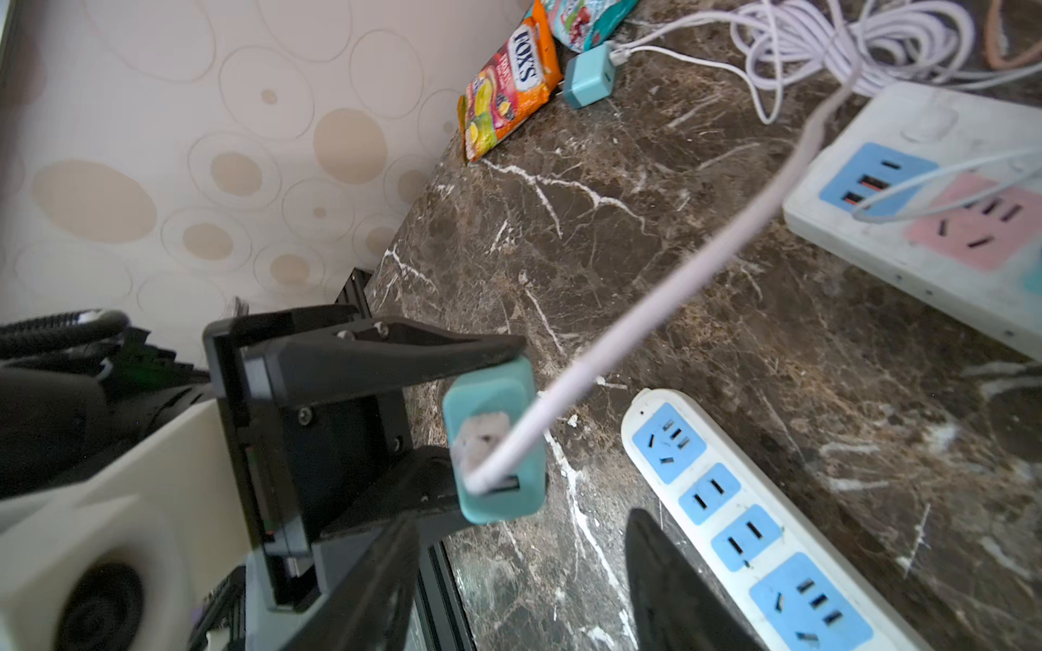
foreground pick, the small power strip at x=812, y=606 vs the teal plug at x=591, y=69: the small power strip
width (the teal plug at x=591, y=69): 5.2 centimeters
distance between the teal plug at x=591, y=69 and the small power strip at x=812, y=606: 40.2 centimeters
